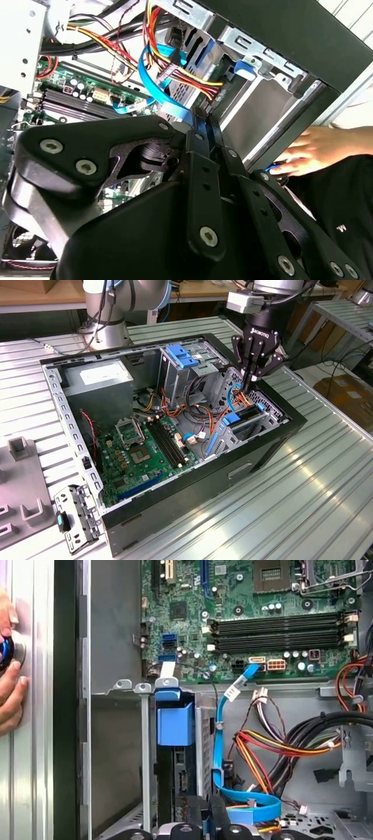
Camera distance of point (177, 797) (inches)? Answer: 8.3 inches
Point (270, 742) is further than the disk located at (174, 760) by how much (inches)? Answer: 2.2 inches
Can you tell how far point (134, 763) is from the camera (inches)? Answer: 13.6 inches
Is point (120, 717) more distant from the camera than 20 inches? Answer: No
